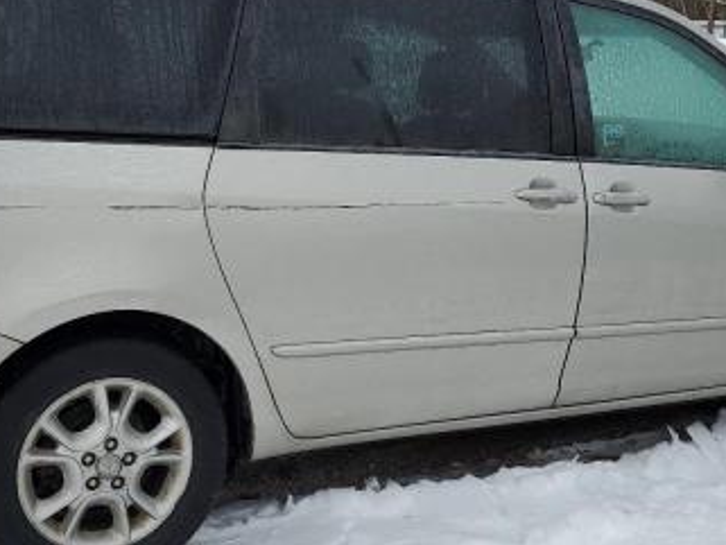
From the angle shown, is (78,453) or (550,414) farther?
(550,414)

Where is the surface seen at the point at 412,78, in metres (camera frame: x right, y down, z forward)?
(0.15, -0.59, 3.40)

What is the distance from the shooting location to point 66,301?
2796 mm

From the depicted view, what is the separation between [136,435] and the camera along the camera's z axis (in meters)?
3.01

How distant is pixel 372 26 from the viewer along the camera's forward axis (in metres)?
3.35

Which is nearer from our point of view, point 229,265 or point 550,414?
point 229,265

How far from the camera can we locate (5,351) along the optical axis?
2753mm

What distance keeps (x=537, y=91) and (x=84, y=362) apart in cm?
169

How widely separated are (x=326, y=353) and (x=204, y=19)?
39.6 inches

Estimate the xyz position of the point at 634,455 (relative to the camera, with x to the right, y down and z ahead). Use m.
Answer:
(0.99, 0.67, 4.19)

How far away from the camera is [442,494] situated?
372 centimetres

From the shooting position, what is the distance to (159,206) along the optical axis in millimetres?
2906

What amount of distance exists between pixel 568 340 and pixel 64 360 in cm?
166

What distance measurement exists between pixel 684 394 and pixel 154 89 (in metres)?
2.23

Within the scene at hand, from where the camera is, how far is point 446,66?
3.48m

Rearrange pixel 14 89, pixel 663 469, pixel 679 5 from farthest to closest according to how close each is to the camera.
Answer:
pixel 679 5 → pixel 663 469 → pixel 14 89

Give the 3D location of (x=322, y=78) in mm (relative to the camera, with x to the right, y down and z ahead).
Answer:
(-119, -562, 3229)

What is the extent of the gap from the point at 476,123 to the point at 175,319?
1.14m

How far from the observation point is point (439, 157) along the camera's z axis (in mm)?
3368

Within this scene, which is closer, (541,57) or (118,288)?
(118,288)

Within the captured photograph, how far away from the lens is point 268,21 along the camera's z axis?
3.17m

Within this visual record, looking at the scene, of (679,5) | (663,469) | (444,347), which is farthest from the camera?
(679,5)

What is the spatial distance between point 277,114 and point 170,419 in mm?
899
